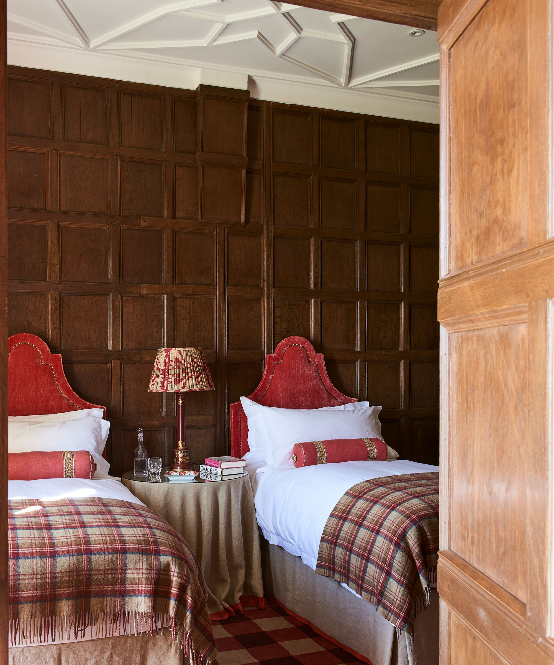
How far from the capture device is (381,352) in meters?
4.56

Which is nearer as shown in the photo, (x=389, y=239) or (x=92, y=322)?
(x=92, y=322)

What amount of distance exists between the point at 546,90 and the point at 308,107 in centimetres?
354

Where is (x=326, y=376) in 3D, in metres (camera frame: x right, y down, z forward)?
(0.34, 0.31, 4.32)

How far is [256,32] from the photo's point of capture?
12.1 ft

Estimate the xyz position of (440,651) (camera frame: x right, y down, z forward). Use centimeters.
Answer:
(40, 78, 152)

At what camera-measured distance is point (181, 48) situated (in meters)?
3.89

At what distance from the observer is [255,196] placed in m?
4.29

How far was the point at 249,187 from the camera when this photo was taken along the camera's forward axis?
4281 mm

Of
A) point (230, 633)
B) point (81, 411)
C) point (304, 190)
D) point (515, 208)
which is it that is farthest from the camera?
point (304, 190)

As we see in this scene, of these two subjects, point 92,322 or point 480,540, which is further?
point 92,322

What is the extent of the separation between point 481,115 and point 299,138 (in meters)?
3.22

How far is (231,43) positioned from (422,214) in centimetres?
187

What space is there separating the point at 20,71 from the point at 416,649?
3.75 m

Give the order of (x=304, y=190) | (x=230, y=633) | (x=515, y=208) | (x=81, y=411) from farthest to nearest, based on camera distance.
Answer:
(x=304, y=190)
(x=81, y=411)
(x=230, y=633)
(x=515, y=208)

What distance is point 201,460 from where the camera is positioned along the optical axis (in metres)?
4.10

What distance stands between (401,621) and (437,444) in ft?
7.92

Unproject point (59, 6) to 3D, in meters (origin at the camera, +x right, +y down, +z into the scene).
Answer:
(-1.18, -1.77, 3.40)

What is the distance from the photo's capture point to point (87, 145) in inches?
154

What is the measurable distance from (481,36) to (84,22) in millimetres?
2932

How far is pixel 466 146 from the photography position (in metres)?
1.41

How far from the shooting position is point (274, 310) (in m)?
4.30

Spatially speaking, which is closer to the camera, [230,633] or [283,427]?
[230,633]
